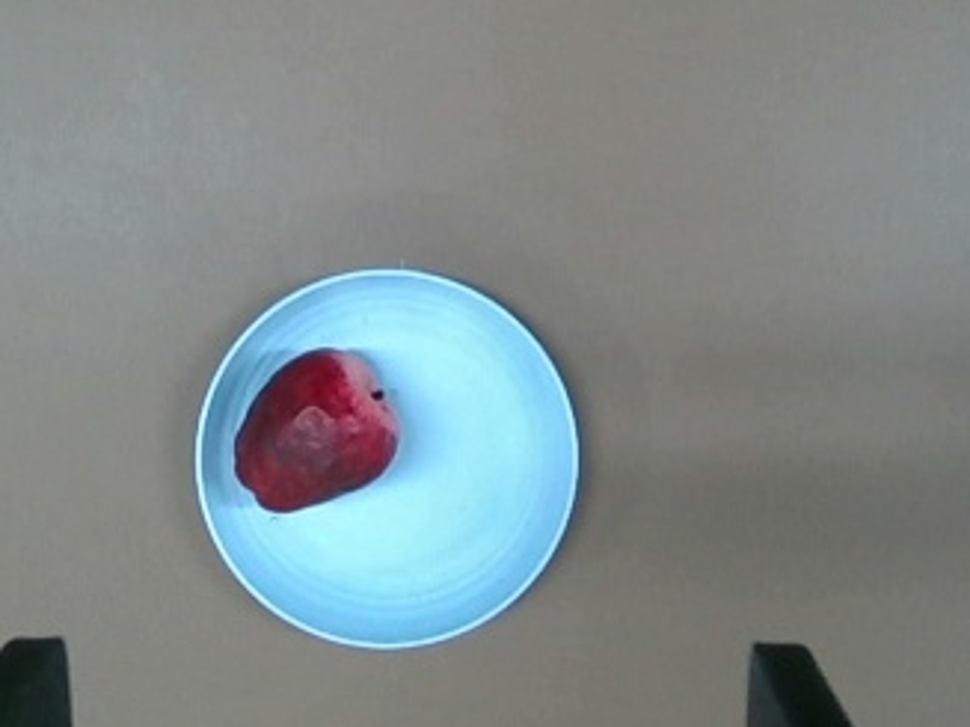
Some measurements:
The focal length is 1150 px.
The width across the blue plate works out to 0.198 m.
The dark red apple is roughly 0.080 m across.
